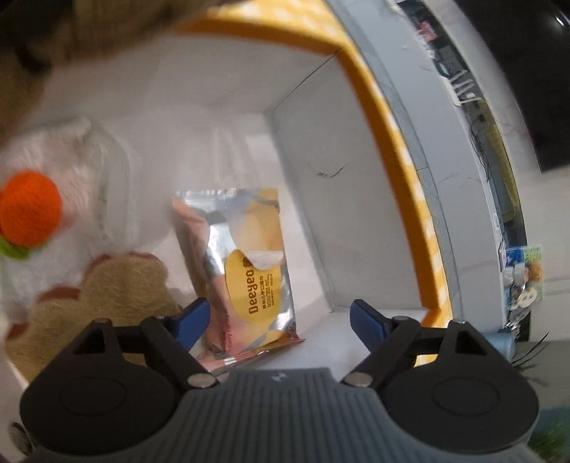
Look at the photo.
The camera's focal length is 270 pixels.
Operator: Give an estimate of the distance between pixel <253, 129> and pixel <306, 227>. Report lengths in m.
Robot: 0.106 metres
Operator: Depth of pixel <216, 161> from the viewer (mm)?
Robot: 212 millimetres
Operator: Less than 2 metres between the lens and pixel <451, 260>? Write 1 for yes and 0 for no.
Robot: 1
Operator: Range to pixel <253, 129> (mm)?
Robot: 236 millimetres
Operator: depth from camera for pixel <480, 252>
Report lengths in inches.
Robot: 48.6 inches
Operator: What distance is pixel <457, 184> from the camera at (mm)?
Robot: 1244 millimetres
